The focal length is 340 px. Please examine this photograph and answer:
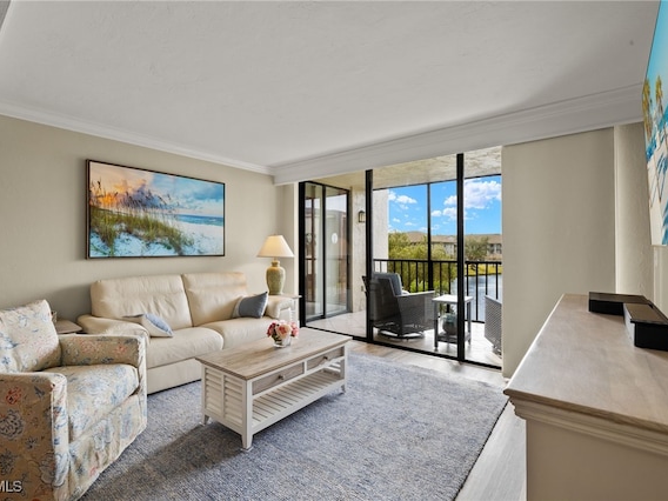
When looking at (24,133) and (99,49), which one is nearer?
(99,49)

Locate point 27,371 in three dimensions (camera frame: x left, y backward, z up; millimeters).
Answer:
(1780, -1881, -701)

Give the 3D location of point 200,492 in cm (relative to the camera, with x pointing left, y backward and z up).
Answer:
(67, -165, -120)

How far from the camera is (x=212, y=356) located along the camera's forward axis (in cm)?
227

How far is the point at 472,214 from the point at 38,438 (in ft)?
12.4

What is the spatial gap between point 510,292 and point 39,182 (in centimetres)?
430

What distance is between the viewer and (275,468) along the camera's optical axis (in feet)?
6.05

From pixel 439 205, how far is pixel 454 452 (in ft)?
8.60

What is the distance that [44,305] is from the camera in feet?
7.11

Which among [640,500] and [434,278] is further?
[434,278]

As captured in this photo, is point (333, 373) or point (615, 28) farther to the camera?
point (333, 373)

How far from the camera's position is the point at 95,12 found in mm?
1627

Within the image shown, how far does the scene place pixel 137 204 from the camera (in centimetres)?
343

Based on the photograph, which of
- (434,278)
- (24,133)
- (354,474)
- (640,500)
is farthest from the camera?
(434,278)

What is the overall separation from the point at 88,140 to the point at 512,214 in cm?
402

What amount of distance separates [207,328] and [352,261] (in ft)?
7.78

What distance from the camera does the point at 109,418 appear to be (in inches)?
71.8

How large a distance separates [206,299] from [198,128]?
179cm

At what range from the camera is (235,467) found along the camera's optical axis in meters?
1.84

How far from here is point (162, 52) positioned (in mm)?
1984

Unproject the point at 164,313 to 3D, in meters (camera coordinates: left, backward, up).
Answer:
(1.71, -3.32, -0.63)

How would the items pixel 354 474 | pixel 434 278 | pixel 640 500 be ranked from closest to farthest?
pixel 640 500, pixel 354 474, pixel 434 278

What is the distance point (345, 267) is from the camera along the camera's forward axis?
513 cm
